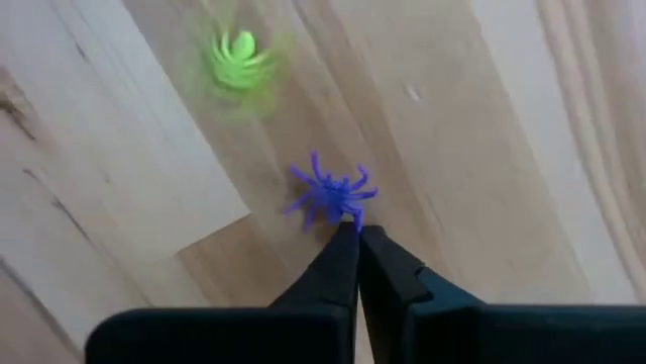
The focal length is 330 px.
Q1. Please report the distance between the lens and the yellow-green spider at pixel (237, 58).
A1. around 9.5 cm

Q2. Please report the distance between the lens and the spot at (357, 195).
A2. around 10.5 cm

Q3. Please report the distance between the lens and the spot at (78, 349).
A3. around 12.5 cm

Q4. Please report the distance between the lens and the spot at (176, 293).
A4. around 11.7 cm

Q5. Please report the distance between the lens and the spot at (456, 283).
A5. around 11.1 cm

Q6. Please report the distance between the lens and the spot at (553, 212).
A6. around 10.3 cm

